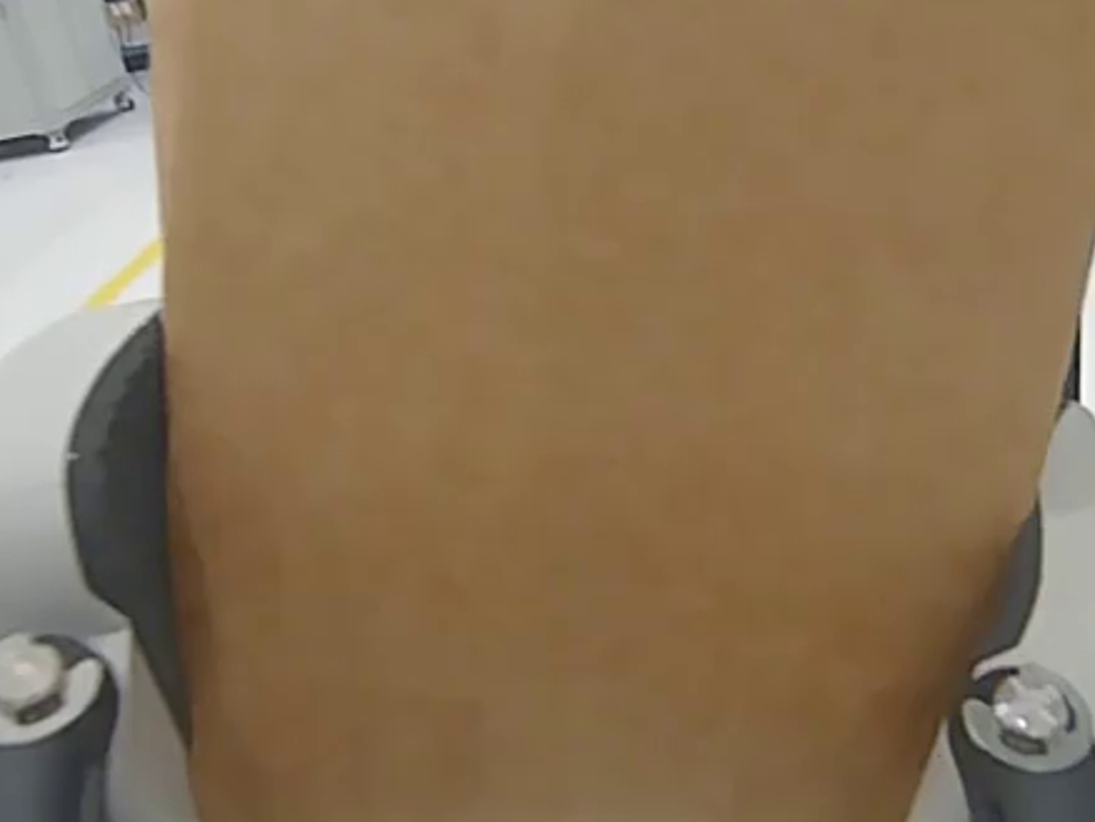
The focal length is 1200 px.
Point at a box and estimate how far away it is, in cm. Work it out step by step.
Location: (633, 171)
Endpoints: (167, 321), (1081, 288)
Span in the image = √((1081 − 167)² + (321 − 288)²) = 915 px
True span ≈ 8.2 cm
Distance from the camera = focal length × true span / span in the image = 1200 × 8.2 / 915 = 10.8 cm
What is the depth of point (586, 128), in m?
0.102
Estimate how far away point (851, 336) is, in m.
0.108
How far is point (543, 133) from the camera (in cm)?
10.2
